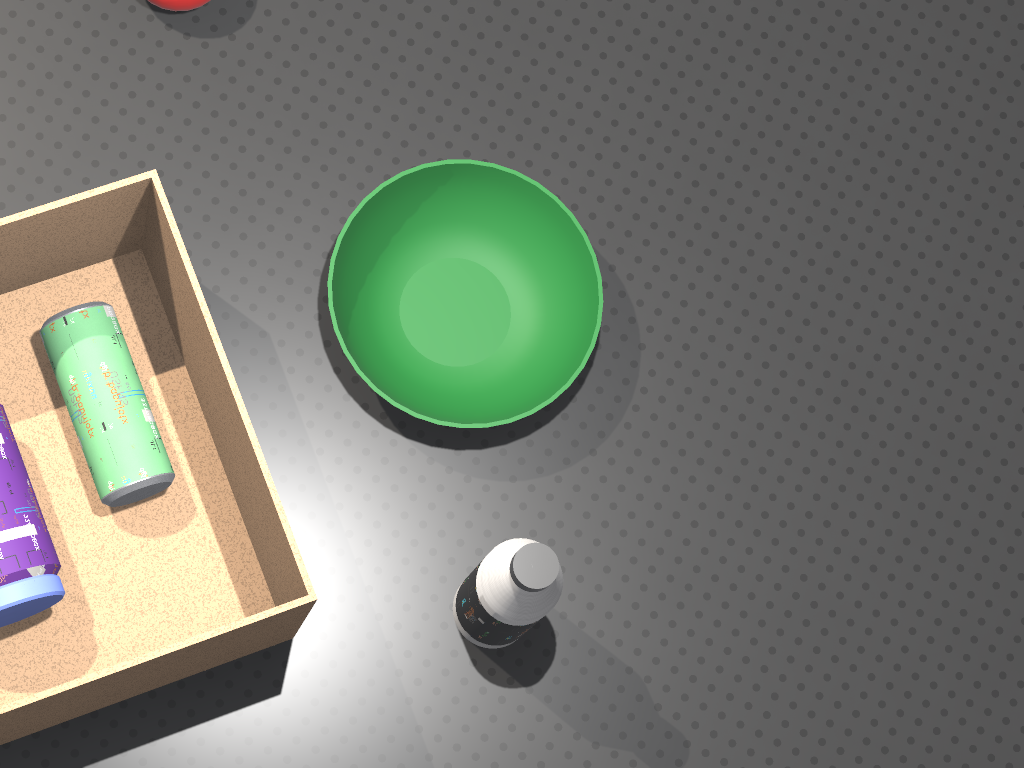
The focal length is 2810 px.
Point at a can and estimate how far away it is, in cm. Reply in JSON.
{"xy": [107, 403], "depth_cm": 189.8}
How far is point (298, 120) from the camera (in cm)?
202.7
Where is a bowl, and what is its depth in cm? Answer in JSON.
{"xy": [465, 293], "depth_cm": 201.3}
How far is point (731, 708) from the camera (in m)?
1.98
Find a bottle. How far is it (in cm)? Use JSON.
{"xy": [508, 593], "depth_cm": 182.0}
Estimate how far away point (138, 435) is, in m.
1.90
